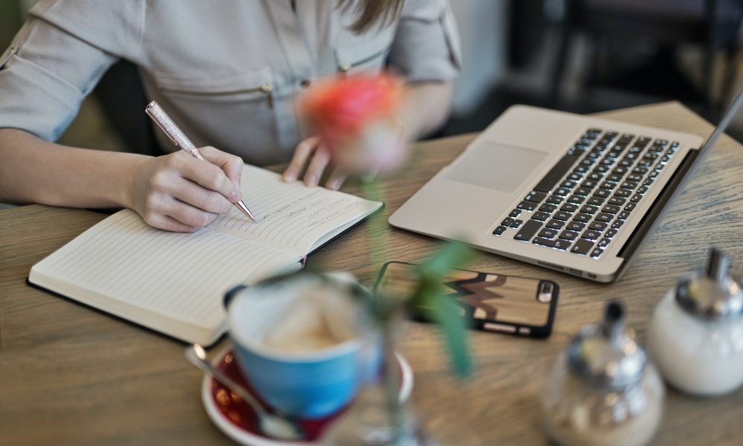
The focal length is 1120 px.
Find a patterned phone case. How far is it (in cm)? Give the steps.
Pixel: (484, 299)
Endpoints: (380, 276), (553, 312)
Span in pixels = sqrt((553 - 380)^2 + (312 - 276)^2) = 177 px
Physical span ≈ 14.8 cm
Distance = focal length * physical span / span in pixels = 1120 * 14.8 / 177 = 93.6 cm
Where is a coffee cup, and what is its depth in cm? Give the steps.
Pixel: (304, 340)
Endpoints: (228, 293), (368, 382)
Span in pixels = sqrt((368 - 228)^2 + (382 - 293)^2) = 166 px
Physical span ≈ 11.8 cm
Distance = focal length * physical span / span in pixels = 1120 * 11.8 / 166 = 79.6 cm
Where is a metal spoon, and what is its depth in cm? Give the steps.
Pixel: (264, 417)
Endpoints: (186, 347), (299, 439)
Span in pixels = sqrt((299 - 186)^2 + (439 - 347)^2) = 146 px
Physical span ≈ 10.7 cm
Distance = focal length * physical span / span in pixels = 1120 * 10.7 / 146 = 82.1 cm
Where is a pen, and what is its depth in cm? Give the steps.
Pixel: (183, 140)
Endpoints: (148, 103), (254, 221)
Span in pixels = sqrt((254 - 148)^2 + (221 - 103)^2) = 159 px
Physical span ≈ 14.8 cm
Distance = focal length * physical span / span in pixels = 1120 * 14.8 / 159 = 104.3 cm
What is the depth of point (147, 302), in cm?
94.7
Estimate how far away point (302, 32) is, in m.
1.334
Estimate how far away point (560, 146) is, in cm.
119.5
